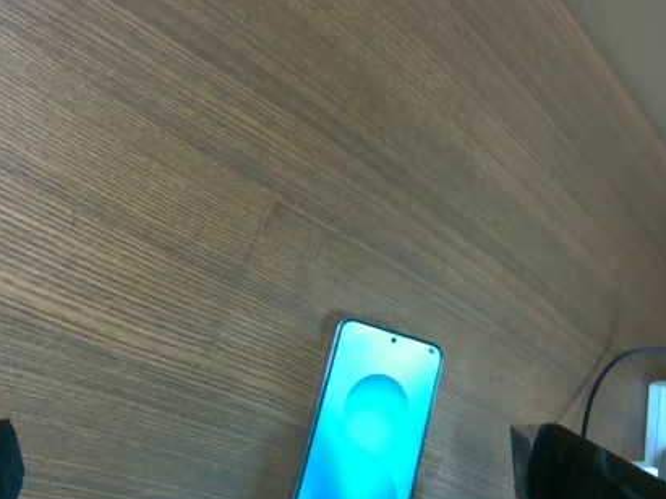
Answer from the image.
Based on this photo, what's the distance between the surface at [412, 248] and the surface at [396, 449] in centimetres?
12.2 centimetres
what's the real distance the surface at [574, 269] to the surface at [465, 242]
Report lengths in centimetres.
14.2 centimetres
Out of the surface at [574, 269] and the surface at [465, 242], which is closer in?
the surface at [465, 242]
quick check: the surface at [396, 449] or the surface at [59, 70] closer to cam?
the surface at [59, 70]
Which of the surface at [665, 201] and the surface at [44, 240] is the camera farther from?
the surface at [665, 201]
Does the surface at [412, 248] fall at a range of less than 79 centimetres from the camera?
yes
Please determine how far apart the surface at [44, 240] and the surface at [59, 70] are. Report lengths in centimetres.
7.2 centimetres
